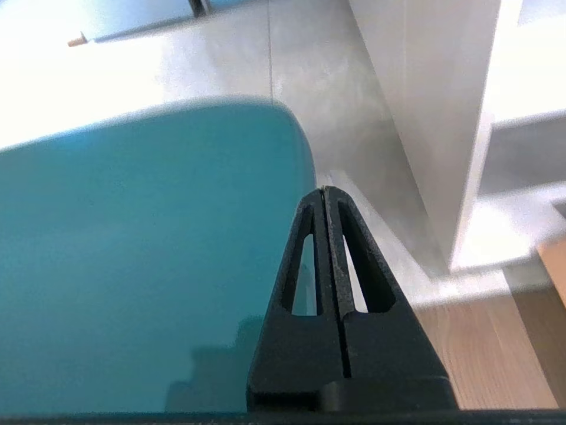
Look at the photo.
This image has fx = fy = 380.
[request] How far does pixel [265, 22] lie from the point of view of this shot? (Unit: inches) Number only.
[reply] 72.8
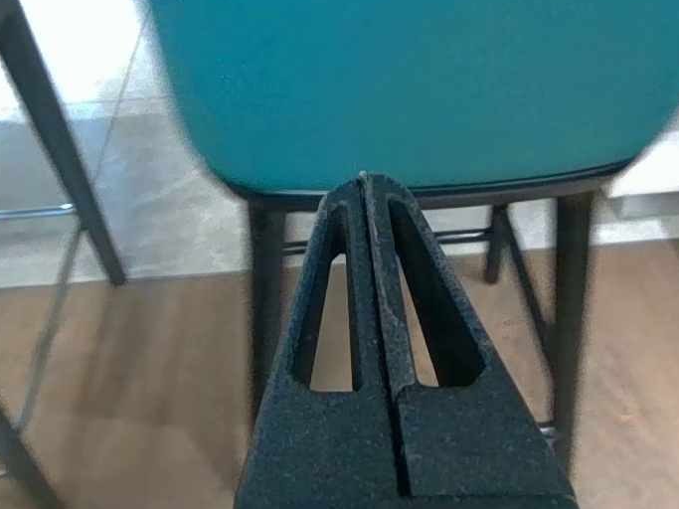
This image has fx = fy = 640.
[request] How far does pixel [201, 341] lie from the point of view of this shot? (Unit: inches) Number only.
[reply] 42.0
